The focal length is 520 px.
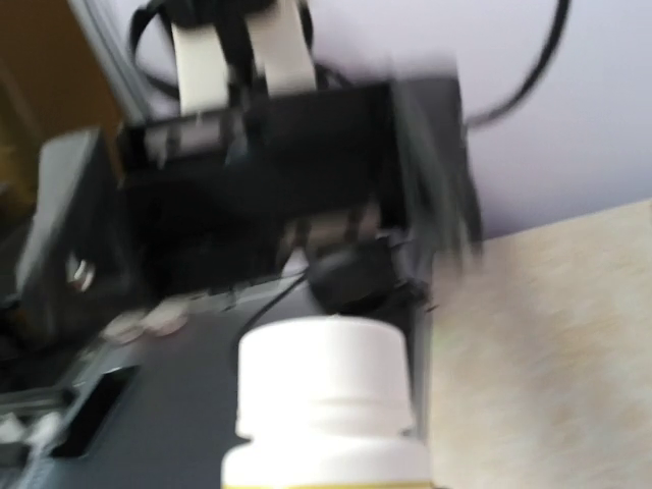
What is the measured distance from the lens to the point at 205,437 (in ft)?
1.72

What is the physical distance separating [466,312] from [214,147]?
0.43 metres

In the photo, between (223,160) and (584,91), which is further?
(584,91)

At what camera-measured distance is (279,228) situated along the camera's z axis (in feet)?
0.60

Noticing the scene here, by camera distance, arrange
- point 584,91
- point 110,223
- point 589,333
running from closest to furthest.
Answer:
1. point 110,223
2. point 589,333
3. point 584,91

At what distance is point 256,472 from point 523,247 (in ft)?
1.95

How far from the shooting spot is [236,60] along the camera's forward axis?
0.23 m

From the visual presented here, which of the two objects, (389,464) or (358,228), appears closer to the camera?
(389,464)

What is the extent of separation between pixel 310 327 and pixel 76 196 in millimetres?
87

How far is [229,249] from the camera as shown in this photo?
0.587 ft

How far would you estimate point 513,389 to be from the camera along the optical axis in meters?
0.43

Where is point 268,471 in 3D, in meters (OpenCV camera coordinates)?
(-0.007, 0.031, 0.067)

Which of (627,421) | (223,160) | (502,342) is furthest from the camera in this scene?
(502,342)

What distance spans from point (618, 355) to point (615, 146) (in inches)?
12.60

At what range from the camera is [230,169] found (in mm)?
173

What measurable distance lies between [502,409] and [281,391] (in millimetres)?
395

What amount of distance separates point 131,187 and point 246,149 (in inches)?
1.62

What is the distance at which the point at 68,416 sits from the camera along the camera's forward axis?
0.65 meters

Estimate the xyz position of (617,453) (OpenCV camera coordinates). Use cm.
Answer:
(21.5, 15.1, 33.0)

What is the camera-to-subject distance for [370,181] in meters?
0.18

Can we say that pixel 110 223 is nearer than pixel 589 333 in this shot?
Yes

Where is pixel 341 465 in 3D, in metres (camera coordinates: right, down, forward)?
(0.003, 0.029, 0.065)

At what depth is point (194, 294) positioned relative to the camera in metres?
0.18
